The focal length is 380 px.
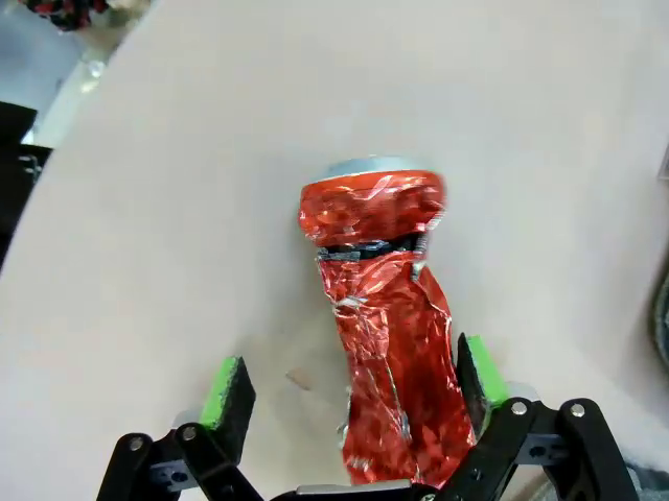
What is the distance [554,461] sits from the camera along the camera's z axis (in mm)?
88

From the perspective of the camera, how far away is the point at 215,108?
16.9 centimetres

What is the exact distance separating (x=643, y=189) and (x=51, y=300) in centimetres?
34.2

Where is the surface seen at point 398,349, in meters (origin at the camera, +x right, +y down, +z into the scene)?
(0.023, 0.032, 0.128)

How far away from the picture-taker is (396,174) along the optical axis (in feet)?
0.406

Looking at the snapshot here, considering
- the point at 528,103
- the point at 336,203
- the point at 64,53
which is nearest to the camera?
the point at 336,203

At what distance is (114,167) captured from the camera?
0.567 ft

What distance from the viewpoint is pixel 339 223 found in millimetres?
125

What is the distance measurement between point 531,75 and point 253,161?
14.6 centimetres

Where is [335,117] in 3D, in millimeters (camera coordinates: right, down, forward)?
(1, -64, 165)

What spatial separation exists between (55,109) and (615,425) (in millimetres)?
1616

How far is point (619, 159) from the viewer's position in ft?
0.513

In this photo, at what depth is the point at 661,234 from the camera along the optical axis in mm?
155

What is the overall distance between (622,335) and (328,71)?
0.205m

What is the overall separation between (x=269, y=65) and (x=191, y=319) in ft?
0.424

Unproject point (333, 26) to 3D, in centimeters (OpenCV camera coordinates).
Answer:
(0.0, -11.5, 16.4)

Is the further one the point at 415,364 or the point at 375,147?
the point at 375,147

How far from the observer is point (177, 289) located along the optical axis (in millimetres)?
172

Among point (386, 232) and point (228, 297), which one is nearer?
point (386, 232)

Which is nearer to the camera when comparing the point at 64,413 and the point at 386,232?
the point at 386,232

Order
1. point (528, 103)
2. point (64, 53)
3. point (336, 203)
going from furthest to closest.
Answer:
1. point (64, 53)
2. point (528, 103)
3. point (336, 203)

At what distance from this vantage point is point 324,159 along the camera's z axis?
0.545 feet

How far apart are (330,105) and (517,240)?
0.351ft
